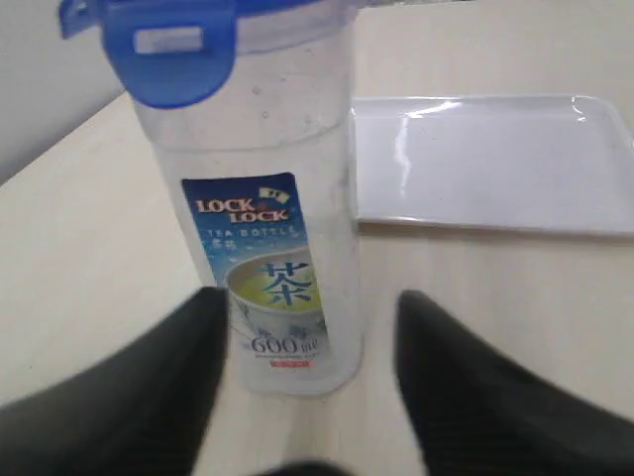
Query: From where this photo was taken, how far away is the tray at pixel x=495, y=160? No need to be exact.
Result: 0.35 m
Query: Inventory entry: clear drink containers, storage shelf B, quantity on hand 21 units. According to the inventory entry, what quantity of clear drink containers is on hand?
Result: 21 units
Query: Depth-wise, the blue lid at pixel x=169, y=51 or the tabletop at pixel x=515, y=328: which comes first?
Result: The blue lid
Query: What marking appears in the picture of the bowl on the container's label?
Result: A large blue East Asian character, 茶, is printed over the picture of the bowl.
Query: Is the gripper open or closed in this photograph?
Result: The gripper is open, with a visible gap between its two fingers.
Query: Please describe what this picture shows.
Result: A clear plastic bottle with a blue lid and a printed label stands on a light tabletop beside a shallow white tray, with dark, blurred gripper fingers in the foreground.
